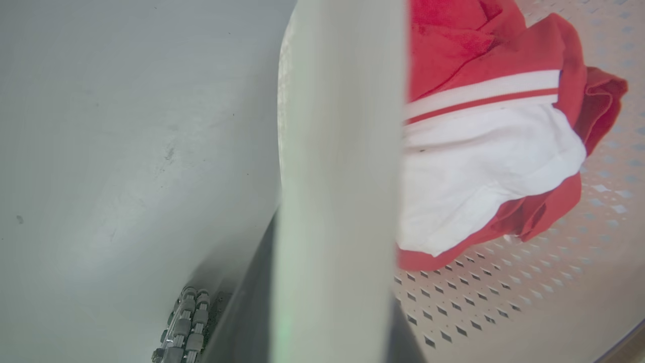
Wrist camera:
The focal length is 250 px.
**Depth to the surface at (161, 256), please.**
0.382 metres

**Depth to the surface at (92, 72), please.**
0.294 metres

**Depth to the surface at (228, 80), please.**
0.336 metres

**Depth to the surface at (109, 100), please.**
0.307 metres

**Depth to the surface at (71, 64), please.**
0.283 metres

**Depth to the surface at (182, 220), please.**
0.375 metres

